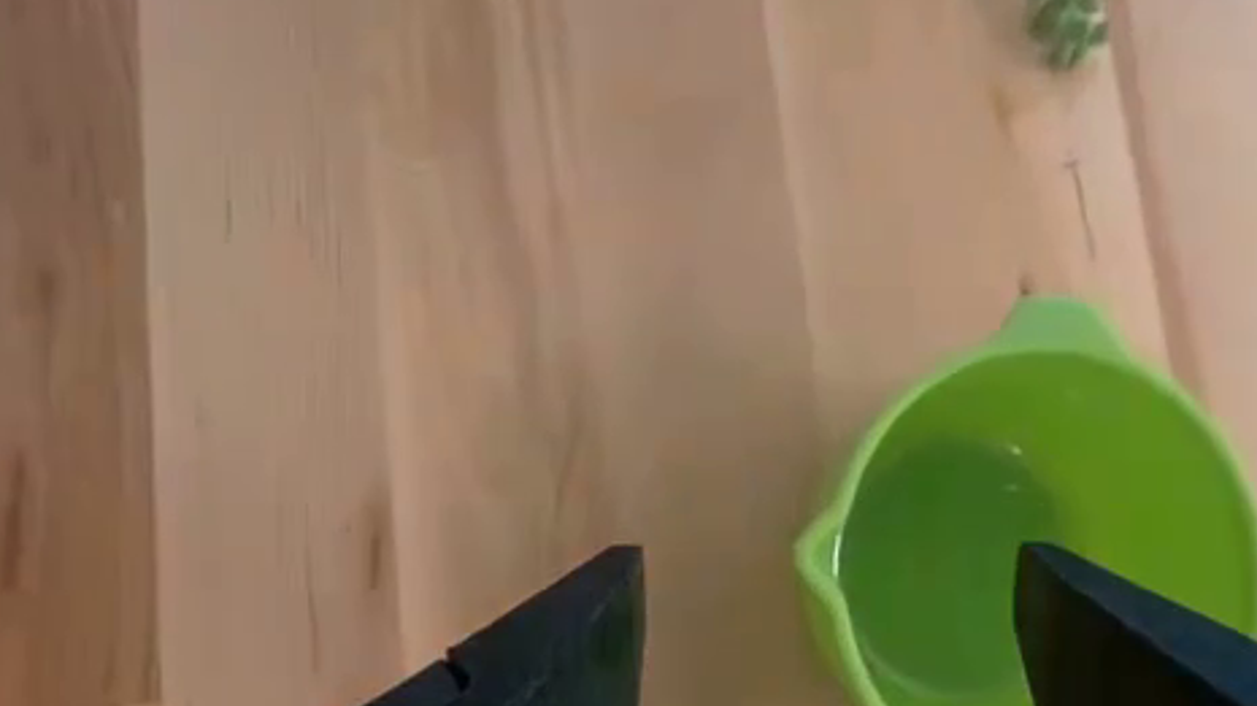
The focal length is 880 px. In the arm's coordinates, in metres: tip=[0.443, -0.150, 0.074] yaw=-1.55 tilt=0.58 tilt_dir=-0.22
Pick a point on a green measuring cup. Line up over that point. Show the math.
Green measuring cup: at (933, 563)
Going straight down, the gripper lands at: (749, 588)
Gap right in the image ~ 0.040 m
Gap up in the image ~ 0.006 m
Image right, in the arm's axes = (cos(yaw), sin(yaw)) = (cos(-1.55), sin(-1.55)) = (0.021, -1.000)
Image up, in the arm's axes = (-sin(yaw), cos(yaw)) = (1.000, 0.021)
Move = gap right * image right + gap up * image up = 0.040 * (0.021, -1.000) + 0.006 * (1.000, 0.021) = (0.007, -0.040) m
New position = tip + move = (0.443, -0.150) + (0.007, -0.040) = (0.450, -0.190) m
Distance to move = sqrt(0.007**2 + (-0.040)**2) = 0.041 m
Lined up to begin with (within 0.02 m)? 0.041 >= 0.02, so no
